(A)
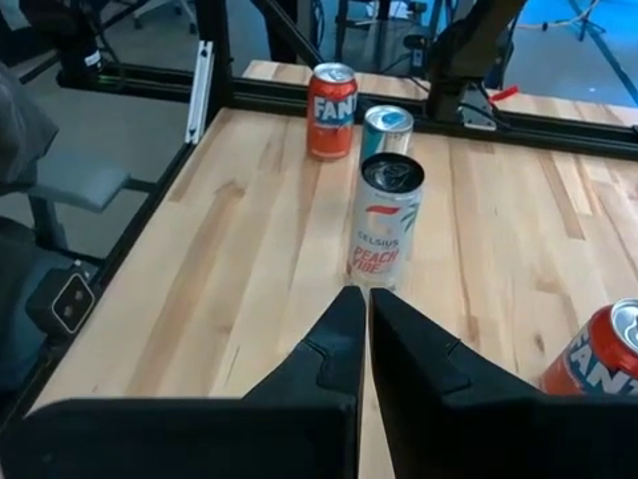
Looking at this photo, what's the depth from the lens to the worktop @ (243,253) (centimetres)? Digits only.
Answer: 49.6
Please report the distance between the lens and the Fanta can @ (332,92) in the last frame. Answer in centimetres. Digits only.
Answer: 55.0
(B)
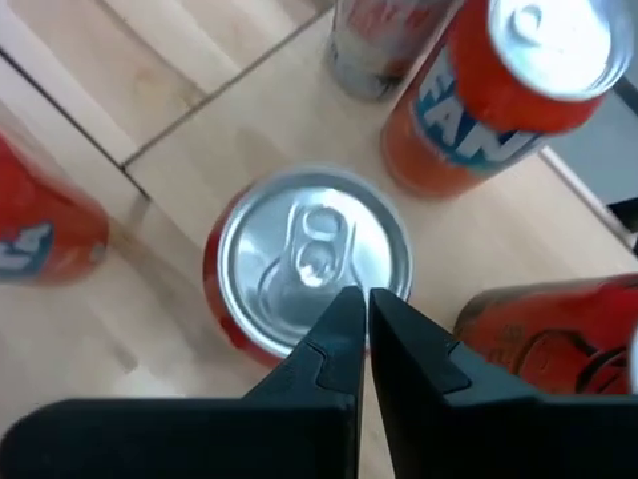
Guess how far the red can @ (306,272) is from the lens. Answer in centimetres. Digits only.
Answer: 11.8
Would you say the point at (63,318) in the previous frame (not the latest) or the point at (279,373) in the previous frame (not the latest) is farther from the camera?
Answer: point at (63,318) in the previous frame (not the latest)
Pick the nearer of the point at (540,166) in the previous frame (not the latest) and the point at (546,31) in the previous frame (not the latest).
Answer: point at (540,166) in the previous frame (not the latest)
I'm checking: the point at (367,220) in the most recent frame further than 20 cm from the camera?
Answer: No.
